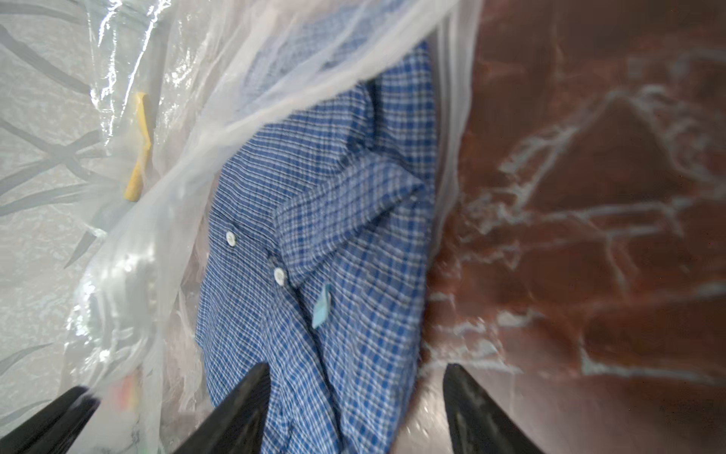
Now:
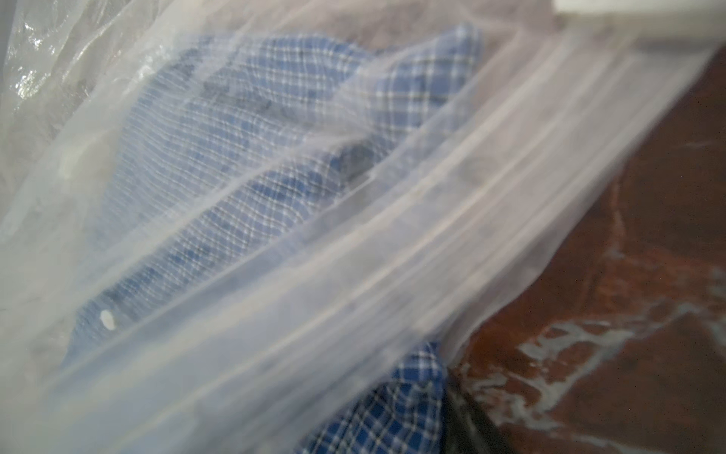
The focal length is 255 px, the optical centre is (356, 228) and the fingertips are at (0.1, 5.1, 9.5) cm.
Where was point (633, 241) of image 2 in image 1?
[569, 61]
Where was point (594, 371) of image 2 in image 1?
[553, 165]
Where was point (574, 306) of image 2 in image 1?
[534, 123]
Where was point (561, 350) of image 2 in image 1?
[527, 159]
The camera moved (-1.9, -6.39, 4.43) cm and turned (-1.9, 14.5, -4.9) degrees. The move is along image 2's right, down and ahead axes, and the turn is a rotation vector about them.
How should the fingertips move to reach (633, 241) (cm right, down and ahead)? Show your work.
Match in image 1: (569, 61)
Lens distortion: small, but non-square pixels can throw off triangulation
Depth by eye ~ 7.6 cm
Right of the camera = (x - centre x) * depth / focal length = (633 - 356) * 7.6 / 255 = 8.3 cm
Down from the camera = (y - centre y) * depth / focal length = (241 - 228) * 7.6 / 255 = 0.4 cm
Offset = (right, down, depth) - fingertips = (8.3, 0.4, 7.6) - (0.1, 5.1, 9.5) = (8.2, -4.7, -1.9) cm
If I closed now, would that point be between the fingertips? no
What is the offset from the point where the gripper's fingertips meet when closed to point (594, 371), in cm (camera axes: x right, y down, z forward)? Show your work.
Match in image 1: (553, 165)
Lens distortion: small
Corrected for the turn = (553, 165) rotated by (1.9, -14.5, 4.9) degrees = (470, 178)
Disparity in y = 178 - 371 = -193 px
Pixels from centre = 178 - 228 = -50 px
Depth = (focal length * move down - pixels from centre * move ahead) / disparity = (255 * (-6.39) - (-50) * 4.43) / (-193) = (-1629.45 - (-221.5)) / (-193) = -1407.95 / (-193) = 7.3 cm
Right of the camera ~ 6.9 cm
Down from the camera ~ 3.8 cm
Offset = (right, down, depth) - fingertips = (6.9, 3.8, 7.3) - (0.1, 5.1, 9.5) = (6.8, -1.3, -2.2) cm
If I closed now, would that point be between the fingertips? no
